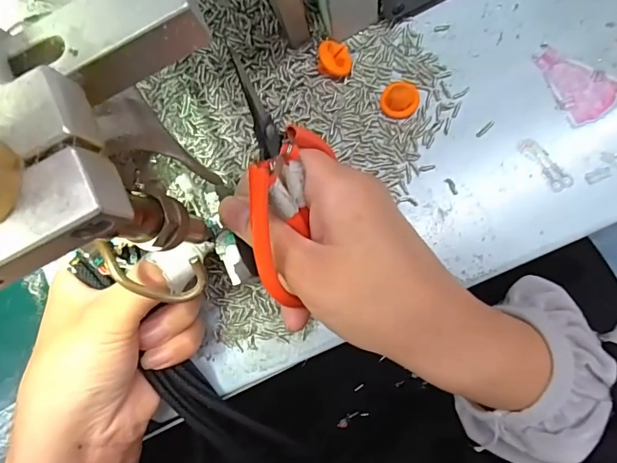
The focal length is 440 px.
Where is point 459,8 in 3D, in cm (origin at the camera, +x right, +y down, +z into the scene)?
(8.1, -12.0, 23.8)

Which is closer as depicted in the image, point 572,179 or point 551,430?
point 551,430

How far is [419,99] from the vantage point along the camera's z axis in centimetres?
23.6

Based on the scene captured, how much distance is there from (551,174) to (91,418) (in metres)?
0.240

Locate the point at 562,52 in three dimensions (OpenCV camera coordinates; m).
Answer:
(0.131, -0.092, 0.228)

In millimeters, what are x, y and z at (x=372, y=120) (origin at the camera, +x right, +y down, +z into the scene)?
(35, -60, 239)

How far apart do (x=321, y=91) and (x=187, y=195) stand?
3.81 inches

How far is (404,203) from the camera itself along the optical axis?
9.20 inches

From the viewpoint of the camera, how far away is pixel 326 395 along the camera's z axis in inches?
16.27

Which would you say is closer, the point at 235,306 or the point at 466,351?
the point at 466,351

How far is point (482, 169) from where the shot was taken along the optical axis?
230mm

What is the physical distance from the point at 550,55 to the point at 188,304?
0.222 meters

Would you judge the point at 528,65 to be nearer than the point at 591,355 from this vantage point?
No

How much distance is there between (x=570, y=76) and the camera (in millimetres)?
227

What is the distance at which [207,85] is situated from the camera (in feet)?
0.828

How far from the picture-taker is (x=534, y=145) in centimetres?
22.7

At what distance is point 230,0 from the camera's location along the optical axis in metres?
0.255

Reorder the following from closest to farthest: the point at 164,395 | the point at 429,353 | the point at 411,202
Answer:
the point at 429,353, the point at 164,395, the point at 411,202

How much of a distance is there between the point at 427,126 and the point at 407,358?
126 mm

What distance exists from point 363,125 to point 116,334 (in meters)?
0.159

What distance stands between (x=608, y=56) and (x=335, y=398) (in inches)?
13.16

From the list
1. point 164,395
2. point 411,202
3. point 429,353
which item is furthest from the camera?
point 411,202

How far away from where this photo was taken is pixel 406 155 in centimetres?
23.6
